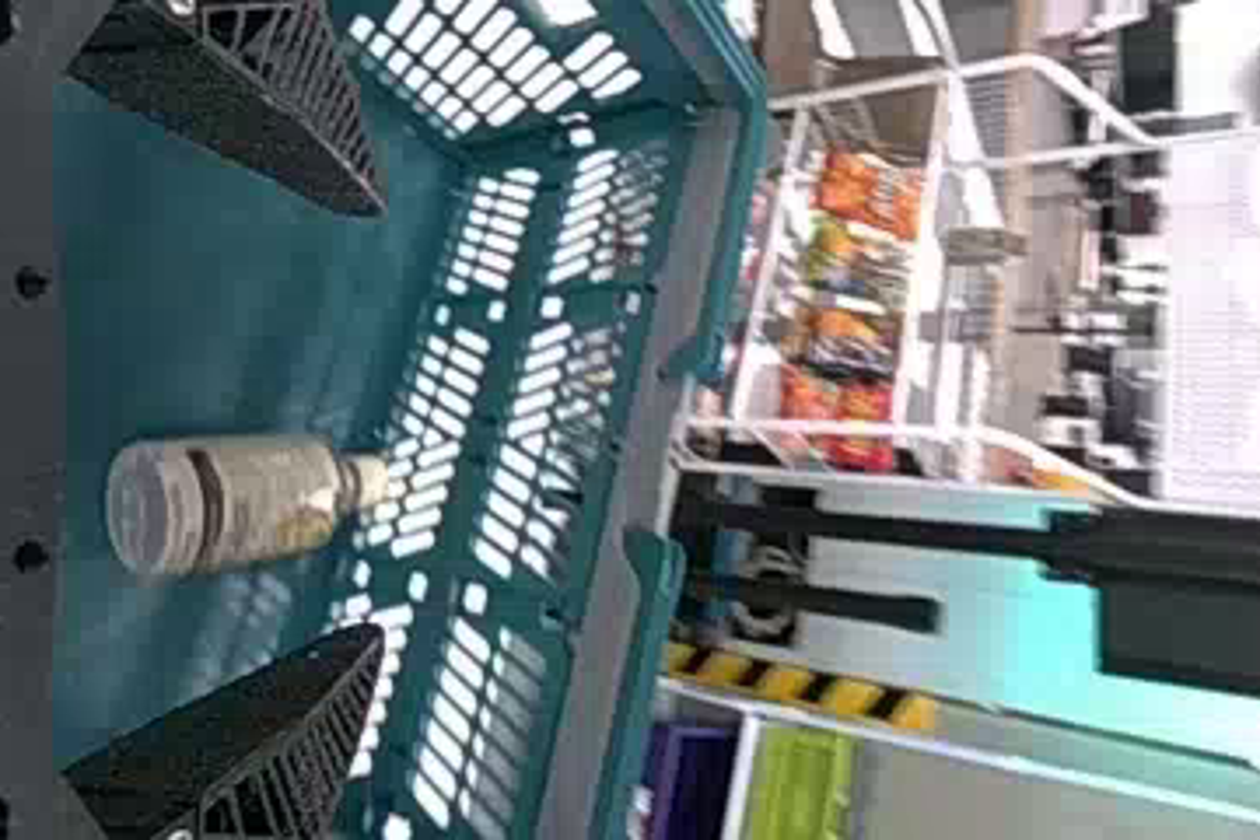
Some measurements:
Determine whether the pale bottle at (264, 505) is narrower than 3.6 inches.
Yep.
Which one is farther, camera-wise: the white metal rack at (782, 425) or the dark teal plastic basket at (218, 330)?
The white metal rack is further.
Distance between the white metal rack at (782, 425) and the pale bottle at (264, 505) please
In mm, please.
Somewhere around 897 millimetres.
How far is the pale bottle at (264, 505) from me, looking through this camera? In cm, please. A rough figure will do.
Its depth is about 38 centimetres.
